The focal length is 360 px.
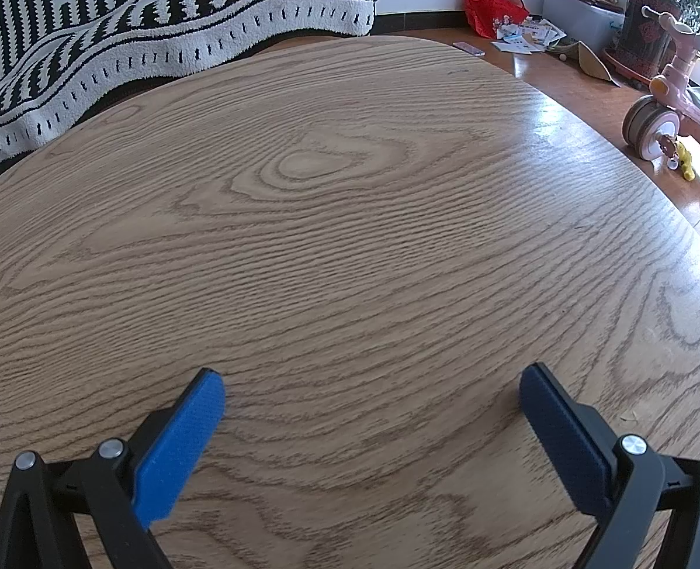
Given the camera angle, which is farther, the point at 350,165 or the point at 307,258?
the point at 350,165

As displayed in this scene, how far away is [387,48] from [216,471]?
33.6 centimetres

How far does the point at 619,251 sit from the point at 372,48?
26.8 centimetres

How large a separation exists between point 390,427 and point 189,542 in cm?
7.9

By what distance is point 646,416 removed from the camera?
0.313 feet

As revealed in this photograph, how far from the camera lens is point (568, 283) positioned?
0.130 meters

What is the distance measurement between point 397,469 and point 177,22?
0.841 meters

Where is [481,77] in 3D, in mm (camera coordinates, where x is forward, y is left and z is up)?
(237, -102, 164)

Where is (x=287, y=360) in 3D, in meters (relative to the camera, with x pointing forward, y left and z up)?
(0.121, 0.022, -0.026)

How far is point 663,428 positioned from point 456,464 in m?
0.089

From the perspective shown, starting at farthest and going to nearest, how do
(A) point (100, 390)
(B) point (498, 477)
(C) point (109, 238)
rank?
(C) point (109, 238) > (A) point (100, 390) > (B) point (498, 477)

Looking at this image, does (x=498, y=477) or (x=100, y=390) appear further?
(x=100, y=390)

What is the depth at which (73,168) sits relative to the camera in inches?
8.19

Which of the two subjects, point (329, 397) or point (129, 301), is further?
point (129, 301)

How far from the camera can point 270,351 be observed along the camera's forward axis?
0.123 m

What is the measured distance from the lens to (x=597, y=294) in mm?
127

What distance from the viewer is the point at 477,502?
9.1 cm

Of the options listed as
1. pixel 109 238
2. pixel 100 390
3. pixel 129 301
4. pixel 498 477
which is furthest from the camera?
pixel 109 238

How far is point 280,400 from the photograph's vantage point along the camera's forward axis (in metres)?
0.113

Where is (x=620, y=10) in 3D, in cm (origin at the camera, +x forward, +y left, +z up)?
(112.3, -150.9, 155.5)

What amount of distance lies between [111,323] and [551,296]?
18.7cm

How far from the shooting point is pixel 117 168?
198 millimetres

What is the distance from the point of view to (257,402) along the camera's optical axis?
11.3 centimetres
